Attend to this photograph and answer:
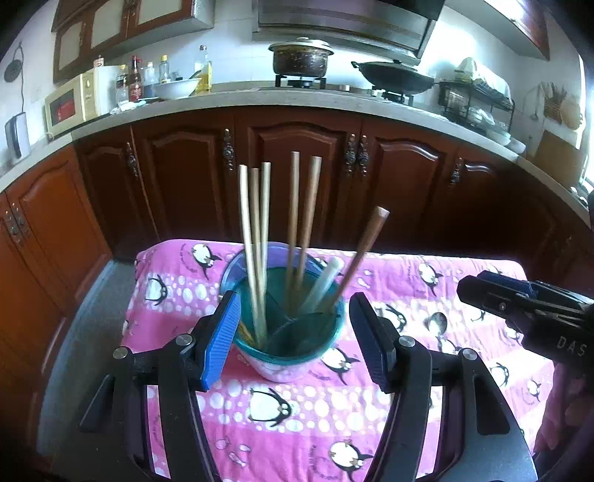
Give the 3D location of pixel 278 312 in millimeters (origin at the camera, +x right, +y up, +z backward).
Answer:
(-18, -80, -253)

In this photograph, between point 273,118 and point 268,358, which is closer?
point 268,358

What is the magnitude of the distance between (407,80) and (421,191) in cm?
45.8

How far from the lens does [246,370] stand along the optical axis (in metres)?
0.259

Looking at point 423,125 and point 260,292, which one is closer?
point 260,292

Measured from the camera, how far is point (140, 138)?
62.6 centimetres

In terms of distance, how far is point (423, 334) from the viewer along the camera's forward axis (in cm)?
30.4

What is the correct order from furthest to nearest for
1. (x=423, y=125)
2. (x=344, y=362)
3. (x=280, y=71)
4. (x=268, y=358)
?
1. (x=280, y=71)
2. (x=423, y=125)
3. (x=344, y=362)
4. (x=268, y=358)

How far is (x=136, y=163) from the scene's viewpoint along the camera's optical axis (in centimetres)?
68.4

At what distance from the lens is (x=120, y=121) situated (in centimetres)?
56.2

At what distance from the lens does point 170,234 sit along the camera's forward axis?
0.904m

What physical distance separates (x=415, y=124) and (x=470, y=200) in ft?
1.486

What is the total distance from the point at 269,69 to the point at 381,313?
1198mm

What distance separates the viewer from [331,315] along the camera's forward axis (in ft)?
0.710

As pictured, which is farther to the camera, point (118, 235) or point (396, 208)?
point (118, 235)

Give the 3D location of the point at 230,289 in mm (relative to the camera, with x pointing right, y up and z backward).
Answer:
(-62, -46, -218)

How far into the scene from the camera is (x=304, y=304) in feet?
0.810

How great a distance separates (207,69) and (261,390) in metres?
1.161

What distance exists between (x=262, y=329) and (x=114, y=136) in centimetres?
89.1

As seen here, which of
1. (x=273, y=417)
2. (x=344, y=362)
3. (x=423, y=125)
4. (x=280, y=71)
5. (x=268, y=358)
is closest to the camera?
(x=268, y=358)

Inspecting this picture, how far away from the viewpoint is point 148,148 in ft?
2.153

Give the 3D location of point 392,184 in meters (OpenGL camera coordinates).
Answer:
(0.358, 0.210, -0.755)

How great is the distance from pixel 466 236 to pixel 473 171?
34.9 centimetres
